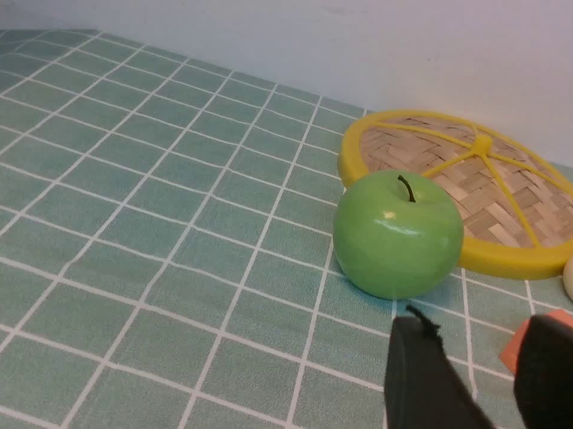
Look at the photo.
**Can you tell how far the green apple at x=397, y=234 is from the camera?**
About 0.313m.

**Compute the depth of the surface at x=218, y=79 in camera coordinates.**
About 0.542m.

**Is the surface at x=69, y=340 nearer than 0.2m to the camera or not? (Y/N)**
N.

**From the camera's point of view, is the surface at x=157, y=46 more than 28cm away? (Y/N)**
Y.

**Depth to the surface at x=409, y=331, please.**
About 0.106m.

